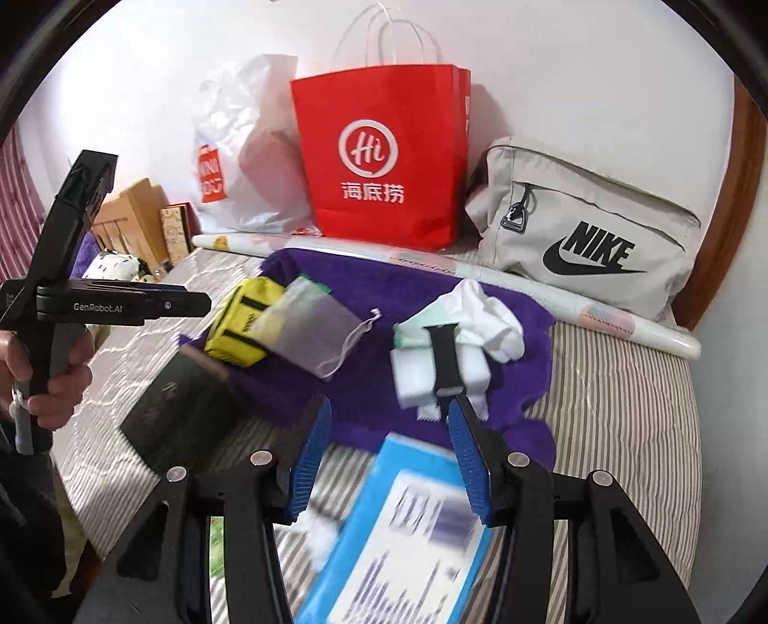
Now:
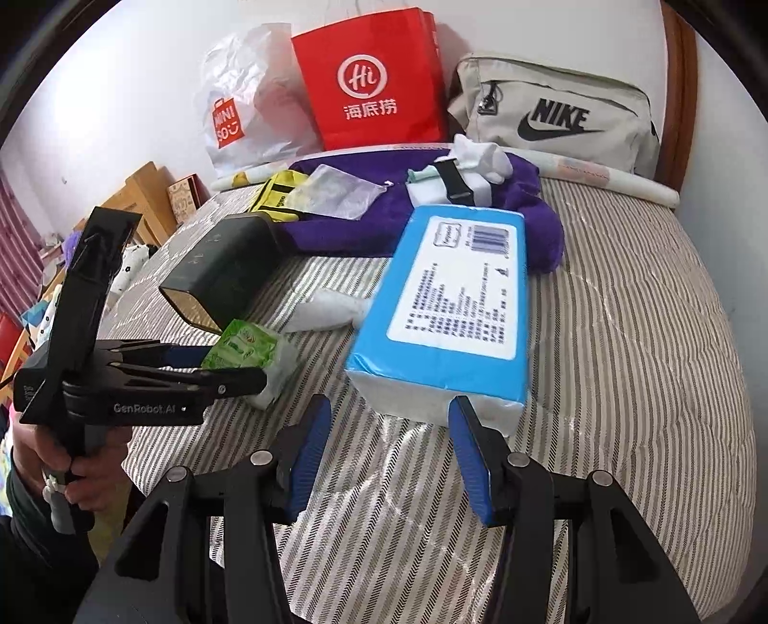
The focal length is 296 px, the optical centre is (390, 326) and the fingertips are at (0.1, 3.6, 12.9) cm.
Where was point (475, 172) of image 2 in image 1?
[476, 349]
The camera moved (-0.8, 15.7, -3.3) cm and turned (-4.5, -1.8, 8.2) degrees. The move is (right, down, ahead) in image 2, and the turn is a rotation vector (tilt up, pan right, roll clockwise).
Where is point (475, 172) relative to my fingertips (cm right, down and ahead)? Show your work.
In image 1: (476, 349)
Lens distortion: too large to triangulate
Estimated depth ≈ 28.1 cm
Right of the camera ≈ 9.3 cm
Down from the camera ≈ -16.7 cm
Offset = (right, down, depth) − fingertips = (9.3, -16.7, 28.1) − (0.1, 3.6, 12.9) = (9.2, -20.3, 15.2) cm
Between the fingers? no
